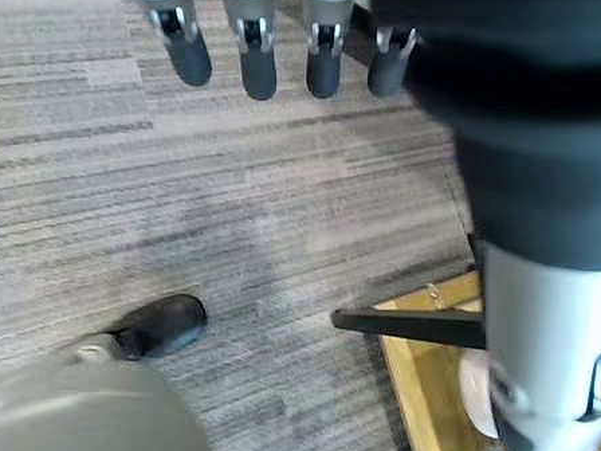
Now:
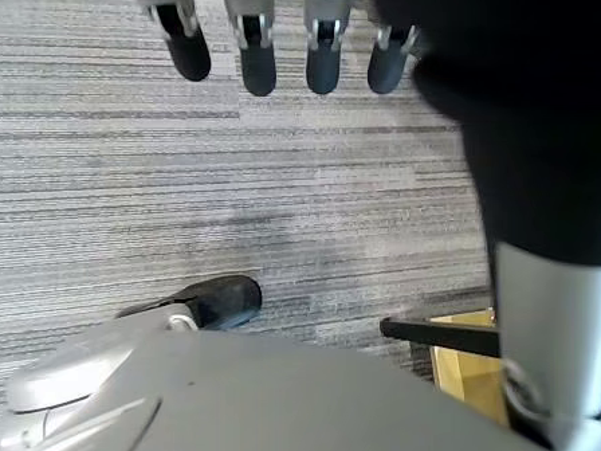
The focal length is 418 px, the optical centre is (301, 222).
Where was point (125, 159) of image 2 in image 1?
[29, 189]
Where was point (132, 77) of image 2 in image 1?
[22, 97]
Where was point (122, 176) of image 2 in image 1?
[29, 208]
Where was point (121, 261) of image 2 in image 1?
[43, 301]
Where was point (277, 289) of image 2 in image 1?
[220, 301]
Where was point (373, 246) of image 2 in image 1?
[314, 240]
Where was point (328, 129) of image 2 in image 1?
[250, 127]
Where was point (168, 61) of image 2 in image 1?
[64, 74]
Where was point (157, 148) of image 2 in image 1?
[65, 172]
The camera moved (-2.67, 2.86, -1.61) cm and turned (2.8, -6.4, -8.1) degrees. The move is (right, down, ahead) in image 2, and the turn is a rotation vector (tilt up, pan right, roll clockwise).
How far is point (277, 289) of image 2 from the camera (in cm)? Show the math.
Same point in image 1: (220, 301)
Lens distortion: small
Corrected for the turn = (220, 301) rotated by (-2.8, 6.4, 8.1) degrees = (255, 312)
Parallax in y = 312 - 289 = 23 px
Pixels from centre = 312 - 222 = 90 px
Depth = (focal length * move down - pixels from centre * move ahead) / parallax = (418 * 2.86 - 90 * (-1.61)) / 23 = (1195.48 - (-144.9)) / 23 = 1340.38 / 23 = 58.3 cm
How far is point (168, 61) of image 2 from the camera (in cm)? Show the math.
Same point in image 1: (64, 74)
Lens distortion: small
Corrected for the turn = (64, 74) rotated by (-2.8, 6.4, 8.1) degrees = (145, 77)
Parallax in x = 145 - 168 = -23 px
Pixels from centre = 145 - 301 = -156 px
Depth = (focal length * move right - pixels from centre * move ahead) / parallax = (418 * (-2.67) - (-156) * (-1.61)) / (-23) = (-1116.06 - 251.16) / (-23) = -1367.22 / (-23) = 59.4 cm
